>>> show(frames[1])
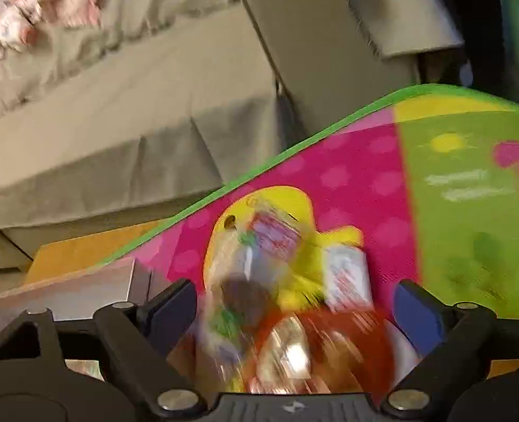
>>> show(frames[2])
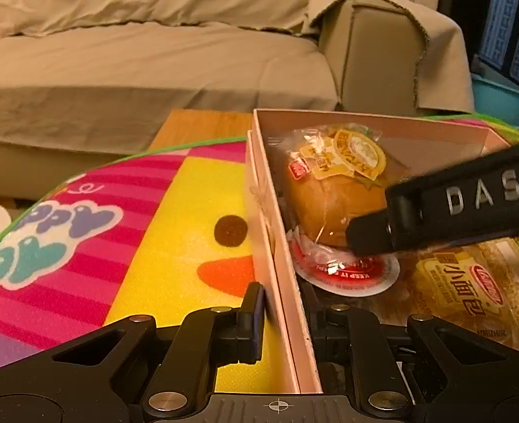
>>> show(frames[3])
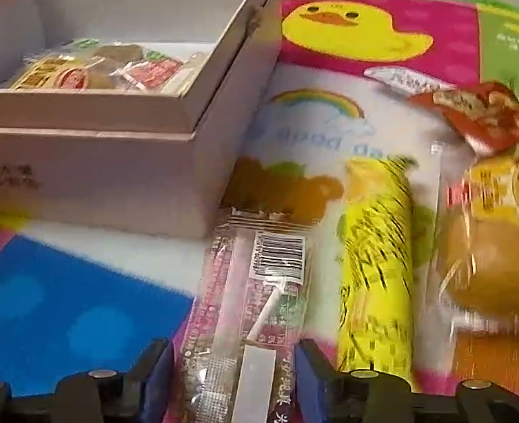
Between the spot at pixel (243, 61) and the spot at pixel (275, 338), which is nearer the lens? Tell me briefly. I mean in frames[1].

Looks like the spot at pixel (275, 338).

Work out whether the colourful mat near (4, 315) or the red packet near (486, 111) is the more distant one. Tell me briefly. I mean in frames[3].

Probably the red packet.

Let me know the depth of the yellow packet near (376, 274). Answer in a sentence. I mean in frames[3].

I'd estimate 174 mm.

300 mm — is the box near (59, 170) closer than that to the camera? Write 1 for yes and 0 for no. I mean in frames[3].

1

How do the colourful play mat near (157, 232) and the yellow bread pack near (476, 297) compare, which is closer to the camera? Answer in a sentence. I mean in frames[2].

The closer one is the yellow bread pack.

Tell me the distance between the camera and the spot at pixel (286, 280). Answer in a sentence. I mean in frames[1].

I'd estimate 238 mm.

